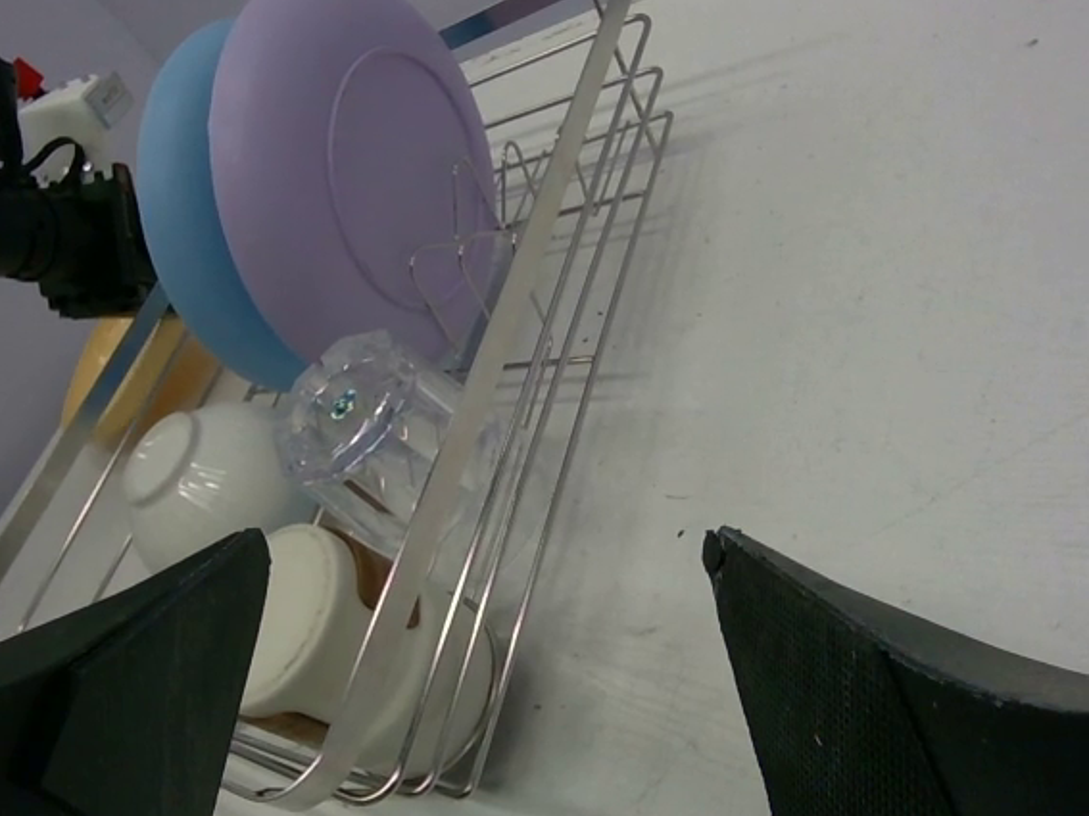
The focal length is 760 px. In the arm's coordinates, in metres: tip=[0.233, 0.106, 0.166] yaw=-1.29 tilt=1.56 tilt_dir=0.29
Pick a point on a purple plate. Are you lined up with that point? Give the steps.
Purple plate: at (344, 116)
Spot straight below the gripper: (754, 732)
Gap right in the picture: about -0.071 m
Gap up in the picture: about 0.226 m
Picture right, in the arm's axes = (cos(yaw), sin(yaw)) = (cos(-1.29), sin(-1.29)) = (0.277, -0.961)
Picture up, in the arm's axes = (-sin(yaw), cos(yaw)) = (0.961, 0.277)
Move = gap right * picture right + gap up * picture up = -0.071 * (0.277, -0.961) + 0.226 * (0.961, 0.277) = (0.198, 0.131) m
Goal = tip + move = (0.233, 0.106) + (0.198, 0.131) = (0.431, 0.237) m
Distance to move = sqrt(0.198^2 + 0.131^2) = 0.237 m
Lined up (within 0.02 m)? 0.237 >= 0.02, so no
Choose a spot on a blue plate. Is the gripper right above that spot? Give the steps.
Blue plate: at (187, 240)
Spot straight below the gripper: (754, 732)
Gap right in the picture: about -0.153 m
Gap up in the picture: about 0.193 m
Picture right, in the arm's axes = (cos(yaw), sin(yaw)) = (cos(-1.29), sin(-1.29)) = (0.277, -0.961)
Picture up, in the arm's axes = (-sin(yaw), cos(yaw)) = (0.961, 0.277)
Move = gap right * picture right + gap up * picture up = -0.153 * (0.277, -0.961) + 0.193 * (0.961, 0.277) = (0.143, 0.200) m
Goal = tip + move = (0.233, 0.106) + (0.143, 0.200) = (0.376, 0.306) m
Distance to move = sqrt(0.143^2 + 0.200^2) = 0.246 m
Lined up (within 0.02 m)? 0.246 >= 0.02, so no
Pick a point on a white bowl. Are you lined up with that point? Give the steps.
White bowl: at (202, 477)
Spot straight below the gripper: (754, 732)
Gap right in the picture: about -0.221 m
Gap up in the picture: about 0.140 m
Picture right, in the arm's axes = (cos(yaw), sin(yaw)) = (cos(-1.29), sin(-1.29)) = (0.277, -0.961)
Picture up, in the arm's axes = (-sin(yaw), cos(yaw)) = (0.961, 0.277)
Move = gap right * picture right + gap up * picture up = -0.221 * (0.277, -0.961) + 0.140 * (0.961, 0.277) = (0.073, 0.251) m
Goal = tip + move = (0.233, 0.106) + (0.073, 0.251) = (0.306, 0.357) m
Distance to move = sqrt(0.073^2 + 0.251^2) = 0.261 m
Lined up (within 0.02 m)? 0.261 >= 0.02, so no
